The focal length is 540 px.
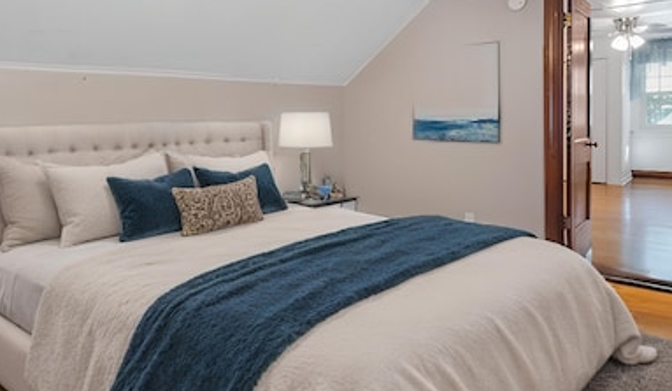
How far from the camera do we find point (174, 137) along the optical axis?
3518mm

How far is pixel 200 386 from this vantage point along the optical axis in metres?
1.50

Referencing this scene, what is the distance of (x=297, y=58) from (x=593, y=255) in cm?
295

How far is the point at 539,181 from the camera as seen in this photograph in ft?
13.6

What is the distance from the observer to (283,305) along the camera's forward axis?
1660 mm

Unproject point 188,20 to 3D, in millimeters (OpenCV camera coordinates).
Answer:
(-952, -1132, 3366)

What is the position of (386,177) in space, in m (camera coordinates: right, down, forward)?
(0.46, -0.17, 5.03)

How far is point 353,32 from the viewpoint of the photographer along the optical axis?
449 cm

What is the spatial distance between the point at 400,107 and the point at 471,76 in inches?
27.7

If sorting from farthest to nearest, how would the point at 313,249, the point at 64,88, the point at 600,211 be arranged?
the point at 600,211 → the point at 64,88 → the point at 313,249

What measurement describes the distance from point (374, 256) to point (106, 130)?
193 centimetres

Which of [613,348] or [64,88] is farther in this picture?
[64,88]

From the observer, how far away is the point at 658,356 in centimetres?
276

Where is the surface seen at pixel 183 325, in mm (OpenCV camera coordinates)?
(-457, 382, 1637)

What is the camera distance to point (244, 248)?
2.42 metres

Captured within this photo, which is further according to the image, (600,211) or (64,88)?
(600,211)

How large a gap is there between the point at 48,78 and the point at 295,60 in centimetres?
195

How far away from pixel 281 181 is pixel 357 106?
3.73ft

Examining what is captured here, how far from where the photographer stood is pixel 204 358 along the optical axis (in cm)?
154

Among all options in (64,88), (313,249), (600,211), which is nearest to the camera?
(313,249)

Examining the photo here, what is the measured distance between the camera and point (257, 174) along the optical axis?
3.33 metres

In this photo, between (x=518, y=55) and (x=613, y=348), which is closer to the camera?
(x=613, y=348)

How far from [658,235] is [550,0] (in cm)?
269
